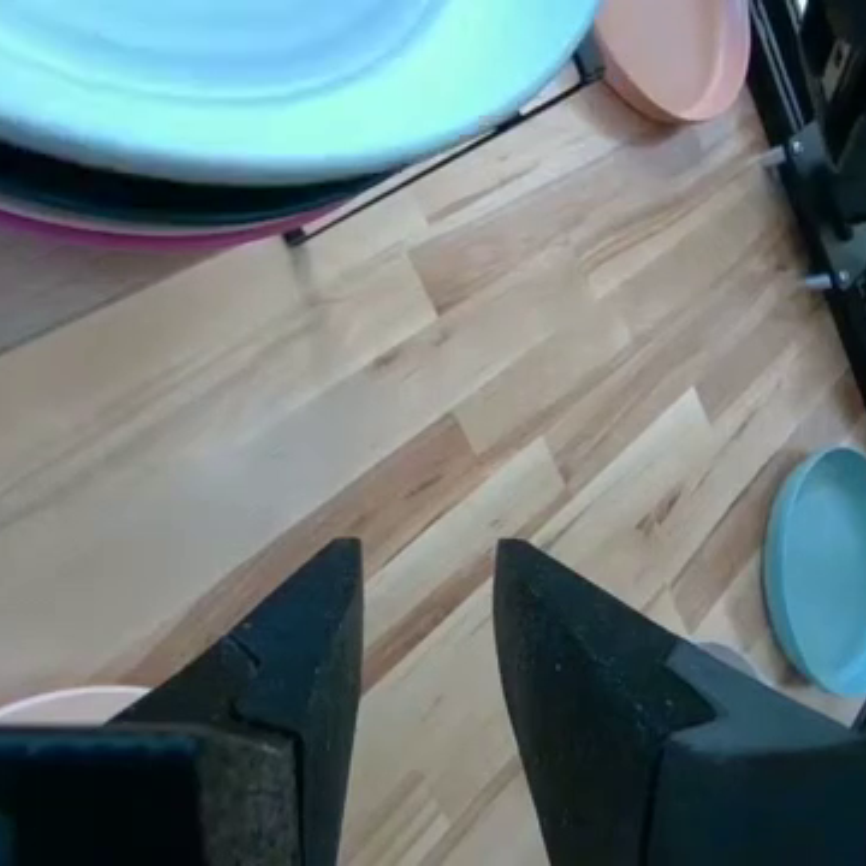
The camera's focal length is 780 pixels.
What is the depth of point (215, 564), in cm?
33.4
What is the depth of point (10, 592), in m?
0.289
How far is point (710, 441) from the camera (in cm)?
53.4
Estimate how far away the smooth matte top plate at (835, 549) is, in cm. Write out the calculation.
Actual size ≈ 18.4 cm
Opposite edges: (837, 448), (837, 691)
Size in pixels = 691 - 448 = 243 px
Depth = focal length * actual size / size in pixels = 780 * 18.4 / 243 = 59.1 cm
